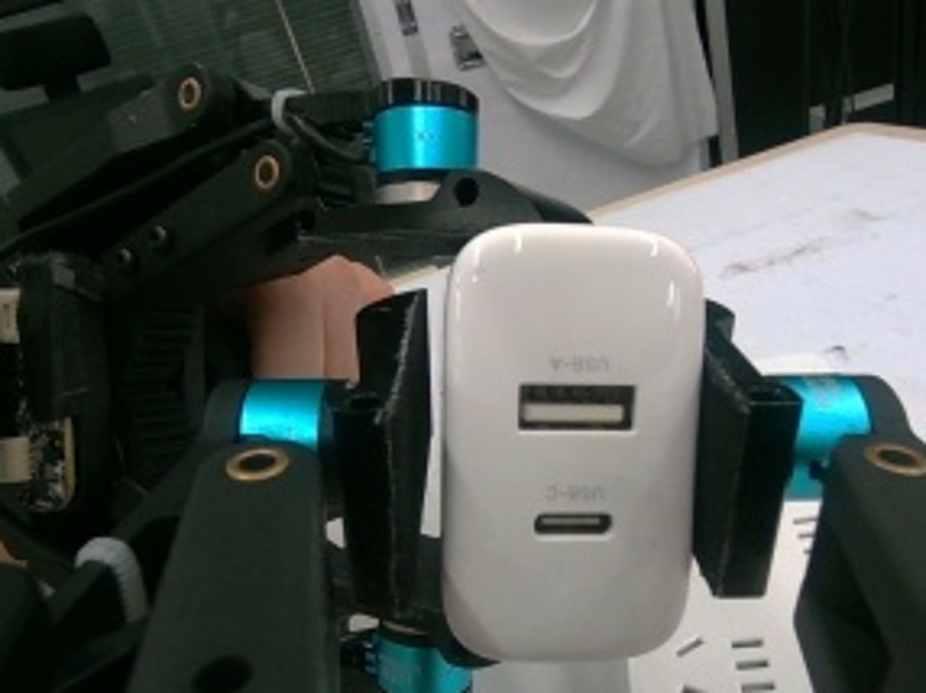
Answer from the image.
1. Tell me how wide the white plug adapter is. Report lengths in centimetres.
3 cm
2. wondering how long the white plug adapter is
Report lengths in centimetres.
5 cm
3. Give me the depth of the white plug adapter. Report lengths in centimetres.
9 cm
